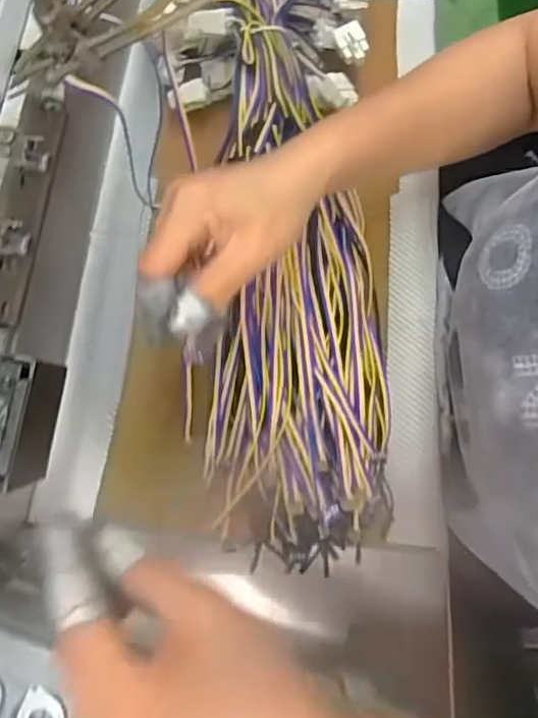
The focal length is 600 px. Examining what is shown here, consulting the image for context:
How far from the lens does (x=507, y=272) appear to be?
0.899ft

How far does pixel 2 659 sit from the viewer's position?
1.244 feet

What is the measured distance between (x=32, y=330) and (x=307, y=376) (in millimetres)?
205

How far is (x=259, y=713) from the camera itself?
27.4 centimetres

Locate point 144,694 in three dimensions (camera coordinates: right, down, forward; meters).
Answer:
(-0.044, 0.109, 0.253)

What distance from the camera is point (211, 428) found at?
0.412 m

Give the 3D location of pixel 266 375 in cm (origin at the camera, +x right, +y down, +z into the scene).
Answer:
(-0.1, 0.0, 40.4)

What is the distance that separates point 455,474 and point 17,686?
28.9 centimetres

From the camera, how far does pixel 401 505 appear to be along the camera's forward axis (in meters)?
0.454

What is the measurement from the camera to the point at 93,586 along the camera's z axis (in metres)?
0.275

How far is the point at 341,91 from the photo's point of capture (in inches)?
16.89

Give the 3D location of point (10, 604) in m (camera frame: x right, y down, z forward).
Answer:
(-0.148, 0.127, 0.396)

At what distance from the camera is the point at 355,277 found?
0.428 metres

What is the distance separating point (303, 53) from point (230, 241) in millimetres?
244

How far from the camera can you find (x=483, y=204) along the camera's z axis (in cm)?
46.9
